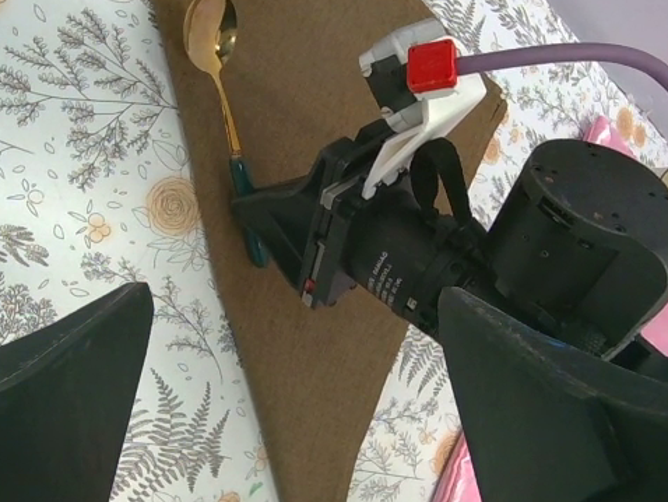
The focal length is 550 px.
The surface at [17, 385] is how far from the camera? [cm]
7.9 centimeters

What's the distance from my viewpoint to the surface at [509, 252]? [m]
0.230 meters

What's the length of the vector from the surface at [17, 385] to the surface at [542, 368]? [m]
0.082 meters

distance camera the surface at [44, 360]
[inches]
3.5 inches

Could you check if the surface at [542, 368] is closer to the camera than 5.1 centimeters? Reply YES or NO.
NO

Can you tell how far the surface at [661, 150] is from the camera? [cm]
74.6 centimeters

